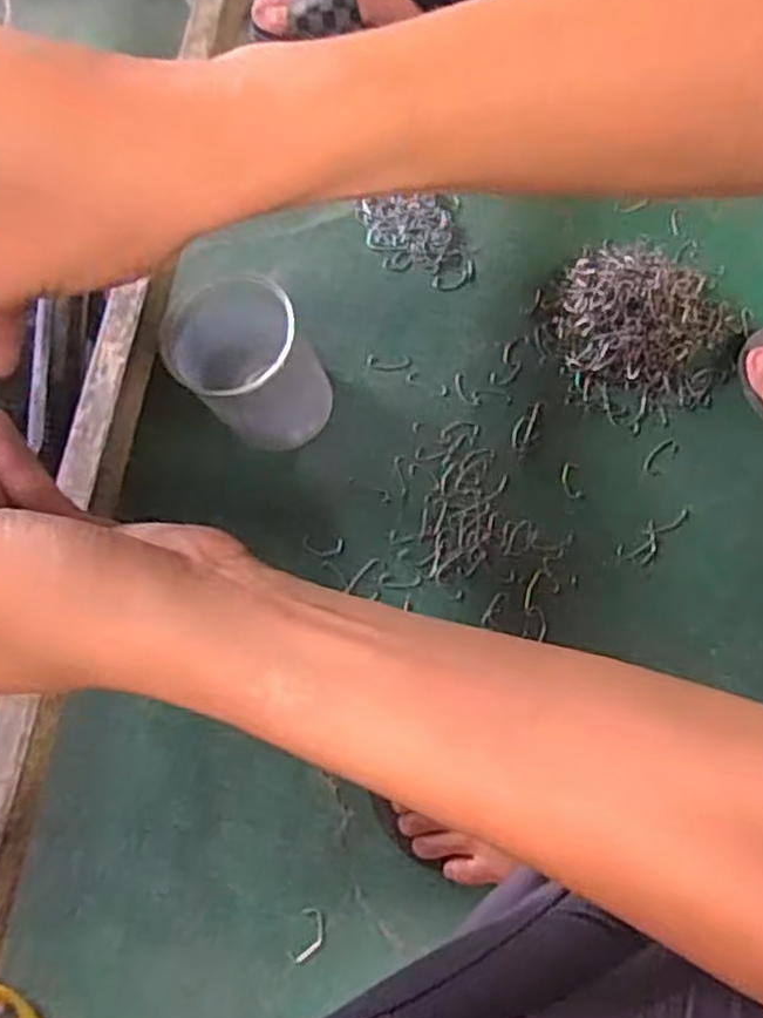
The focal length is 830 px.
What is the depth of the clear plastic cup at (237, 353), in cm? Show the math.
Opposite edges: (207, 284), (290, 452)
Actual size ≈ 16.0 cm
Apparent size = √((290 - 207)² + (452 - 284)²) = 187 px
Depth = focal length × actual size / apparent size = 830 × 16.0 / 187 = 71.0 cm
